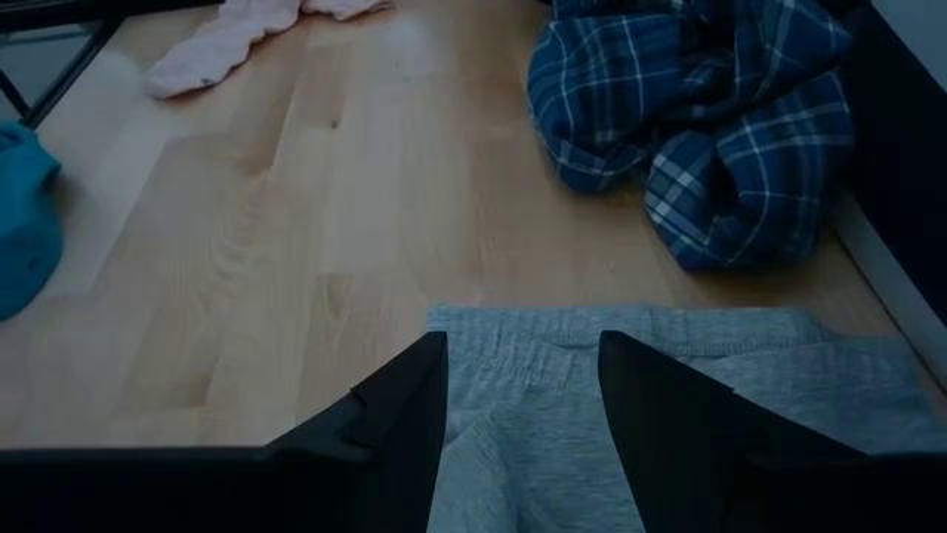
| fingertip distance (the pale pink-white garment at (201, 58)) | 16.4 inches |
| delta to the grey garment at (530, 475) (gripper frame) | Right 0.4 inches; down 3.2 inches; forward 1.8 inches |
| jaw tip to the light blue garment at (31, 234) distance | 11.8 inches |
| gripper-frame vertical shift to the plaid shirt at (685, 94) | Up 2.1 inches |
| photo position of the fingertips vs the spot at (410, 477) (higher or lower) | Higher |
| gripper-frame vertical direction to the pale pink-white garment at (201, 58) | Up |
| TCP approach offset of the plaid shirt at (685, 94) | 5.8 inches |
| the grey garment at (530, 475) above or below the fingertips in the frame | Below |
